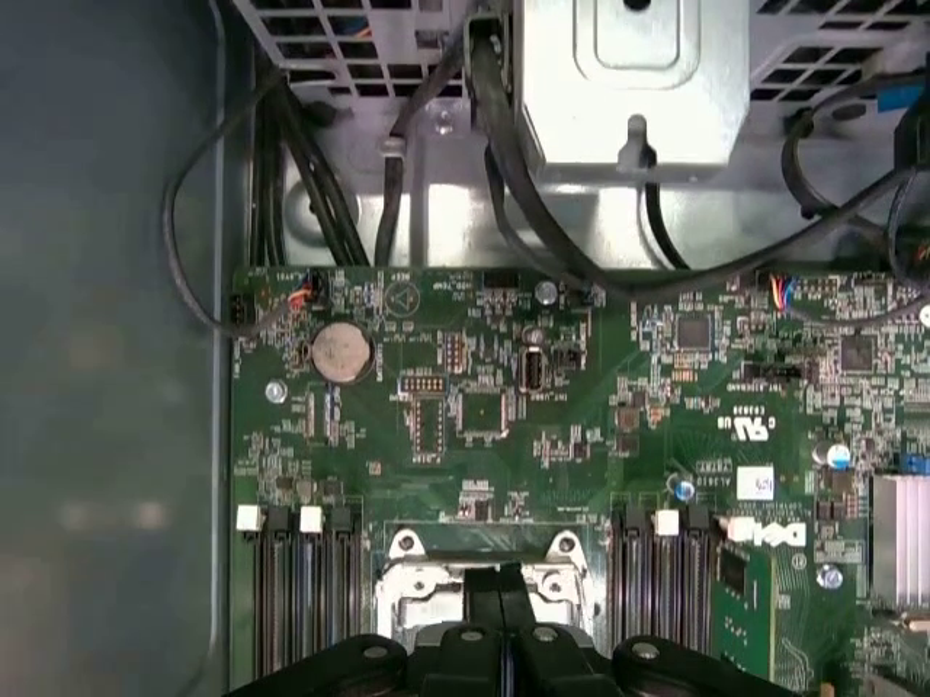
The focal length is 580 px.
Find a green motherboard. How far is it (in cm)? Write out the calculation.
Position in the image: (673, 458)
Edge pixels: (231, 478), (871, 484)
Size in the image = sqrt((871 - 231)^2 + (484 - 478)^2) = 640 px
Physical size ≈ 22.5 cm
Depth = focal length * physical size / size in the image = 580 * 22.5 / 640 = 20.4 cm
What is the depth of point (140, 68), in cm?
15.0
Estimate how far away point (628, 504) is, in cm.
19.4
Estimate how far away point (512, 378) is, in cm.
20.2
